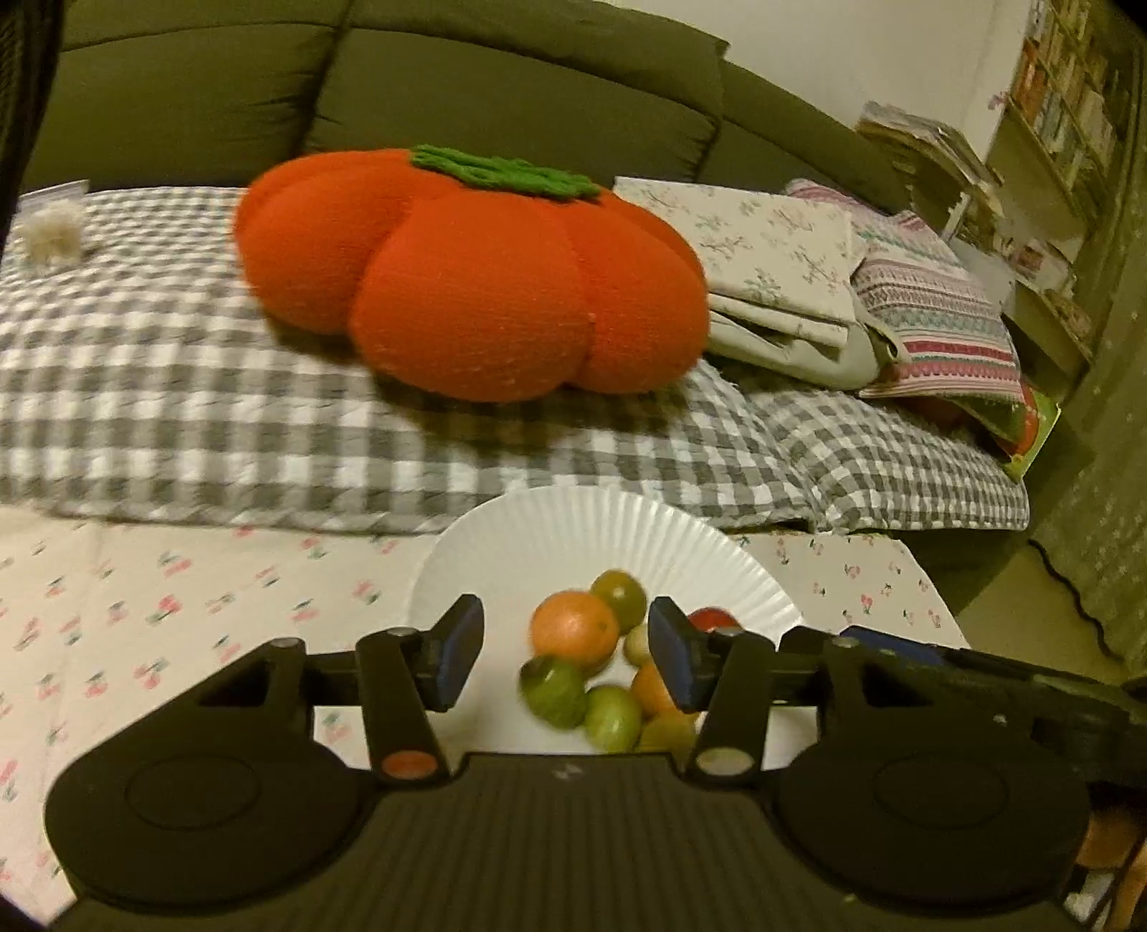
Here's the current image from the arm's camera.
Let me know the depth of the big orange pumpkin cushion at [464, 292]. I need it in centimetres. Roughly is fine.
25 centimetres.

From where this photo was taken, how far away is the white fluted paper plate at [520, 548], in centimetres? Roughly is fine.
27 centimetres.

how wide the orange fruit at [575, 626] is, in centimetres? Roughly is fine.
4 centimetres.

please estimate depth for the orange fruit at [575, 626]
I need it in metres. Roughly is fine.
0.23 metres.

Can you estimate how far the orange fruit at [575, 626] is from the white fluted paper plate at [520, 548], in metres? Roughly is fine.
0.06 metres.

